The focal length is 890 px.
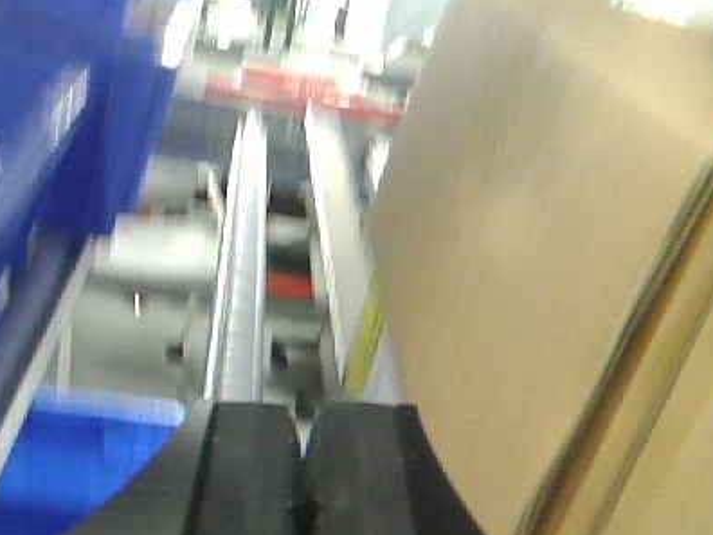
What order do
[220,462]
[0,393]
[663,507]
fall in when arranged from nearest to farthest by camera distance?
[220,462] → [663,507] → [0,393]

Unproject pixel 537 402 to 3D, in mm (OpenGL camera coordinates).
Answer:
(56, -42, -281)

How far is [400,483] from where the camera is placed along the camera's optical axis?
98 mm

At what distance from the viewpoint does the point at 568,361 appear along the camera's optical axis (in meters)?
0.270

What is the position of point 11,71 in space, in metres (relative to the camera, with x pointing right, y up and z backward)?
(-0.228, 0.130, -0.576)

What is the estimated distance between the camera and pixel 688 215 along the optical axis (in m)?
0.242

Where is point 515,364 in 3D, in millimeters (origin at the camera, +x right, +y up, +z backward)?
(53, -32, -302)

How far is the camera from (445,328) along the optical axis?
1.264 ft

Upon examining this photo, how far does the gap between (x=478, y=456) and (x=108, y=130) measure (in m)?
0.413

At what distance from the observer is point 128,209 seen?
0.674 m

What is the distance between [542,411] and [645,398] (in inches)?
1.39

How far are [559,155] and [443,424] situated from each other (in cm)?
11.4

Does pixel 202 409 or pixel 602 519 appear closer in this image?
pixel 202 409

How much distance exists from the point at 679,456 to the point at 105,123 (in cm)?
48.2

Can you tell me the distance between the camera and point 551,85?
1.148ft

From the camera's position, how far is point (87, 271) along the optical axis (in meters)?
0.654

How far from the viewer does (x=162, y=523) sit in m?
0.086

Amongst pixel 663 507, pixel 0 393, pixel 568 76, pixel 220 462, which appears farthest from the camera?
pixel 0 393

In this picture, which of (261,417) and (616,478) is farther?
(616,478)

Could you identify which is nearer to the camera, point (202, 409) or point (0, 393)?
point (202, 409)

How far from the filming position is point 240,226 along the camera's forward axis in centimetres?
94.4

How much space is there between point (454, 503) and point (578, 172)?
8.63 inches
